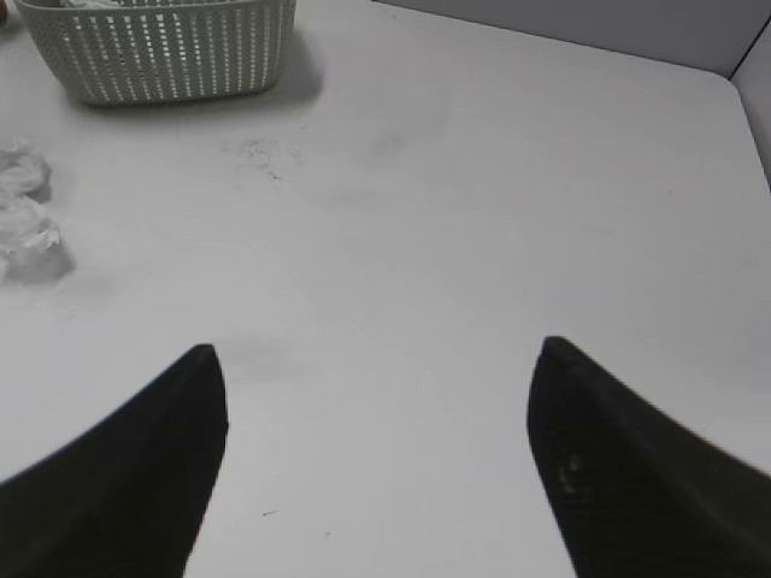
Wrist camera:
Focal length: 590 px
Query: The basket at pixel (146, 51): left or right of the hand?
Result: left
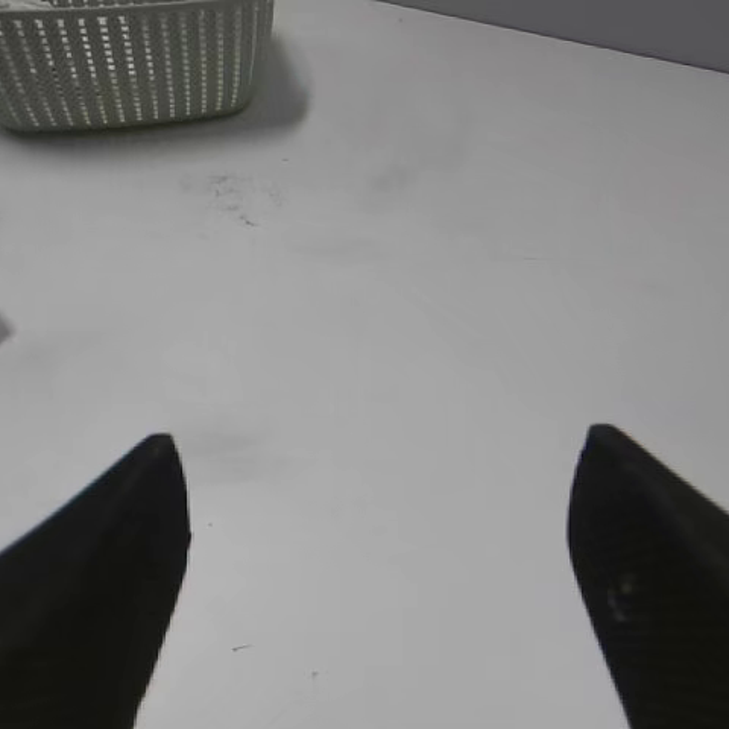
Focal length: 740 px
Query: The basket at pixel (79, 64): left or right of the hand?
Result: left
